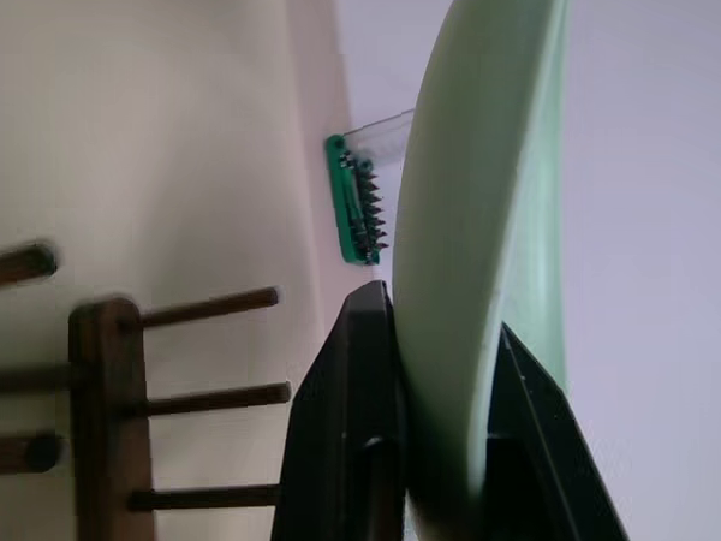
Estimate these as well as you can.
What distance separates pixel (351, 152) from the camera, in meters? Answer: About 0.60 m.
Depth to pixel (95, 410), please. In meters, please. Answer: Maybe 0.19 m.
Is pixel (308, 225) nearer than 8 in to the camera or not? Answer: no
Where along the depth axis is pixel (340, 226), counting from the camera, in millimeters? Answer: Looks like 558 mm.
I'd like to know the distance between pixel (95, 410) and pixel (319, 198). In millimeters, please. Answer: 356 mm
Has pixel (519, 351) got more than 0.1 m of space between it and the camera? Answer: no
